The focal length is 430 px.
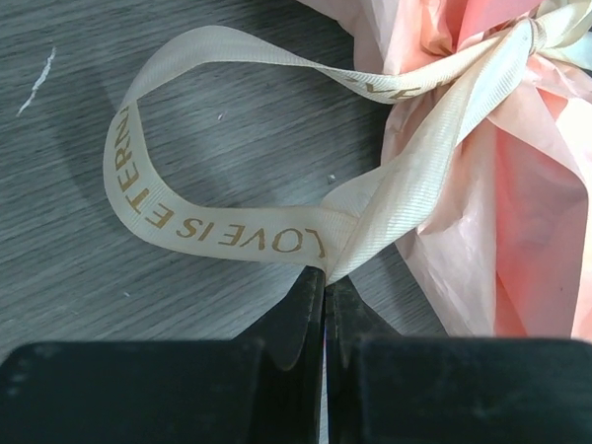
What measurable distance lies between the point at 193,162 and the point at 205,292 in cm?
5.3

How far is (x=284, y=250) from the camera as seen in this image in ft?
0.49

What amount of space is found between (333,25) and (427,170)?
9.7 centimetres

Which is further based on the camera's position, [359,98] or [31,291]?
[359,98]

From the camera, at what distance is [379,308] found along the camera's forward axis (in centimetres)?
20.8

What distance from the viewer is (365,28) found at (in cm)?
13.5

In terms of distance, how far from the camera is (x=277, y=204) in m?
0.18

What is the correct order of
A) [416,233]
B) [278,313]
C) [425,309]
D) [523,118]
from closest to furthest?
[278,313], [523,118], [416,233], [425,309]

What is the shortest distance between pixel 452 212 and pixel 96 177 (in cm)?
13.4

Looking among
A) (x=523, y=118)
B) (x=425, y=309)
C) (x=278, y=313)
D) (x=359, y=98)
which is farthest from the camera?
(x=425, y=309)

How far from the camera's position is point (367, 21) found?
13.2cm

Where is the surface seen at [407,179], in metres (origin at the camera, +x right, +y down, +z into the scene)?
(0.032, -0.012, 0.121)

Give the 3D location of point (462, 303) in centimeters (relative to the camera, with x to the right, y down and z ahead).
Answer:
(6.9, 3.4, 17.2)

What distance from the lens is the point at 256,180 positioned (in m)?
0.18

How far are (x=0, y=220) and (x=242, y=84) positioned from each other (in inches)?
3.89

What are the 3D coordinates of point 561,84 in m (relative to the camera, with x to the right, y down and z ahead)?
(0.106, -0.055, 0.160)

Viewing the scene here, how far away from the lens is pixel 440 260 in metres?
0.17

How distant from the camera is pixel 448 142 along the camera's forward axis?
0.12 meters

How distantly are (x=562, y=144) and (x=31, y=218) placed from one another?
0.605ft

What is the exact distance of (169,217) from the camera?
6.32 inches

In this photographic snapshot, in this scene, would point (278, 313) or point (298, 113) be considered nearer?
point (278, 313)

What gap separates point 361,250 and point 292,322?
1.48 inches

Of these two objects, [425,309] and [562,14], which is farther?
[425,309]
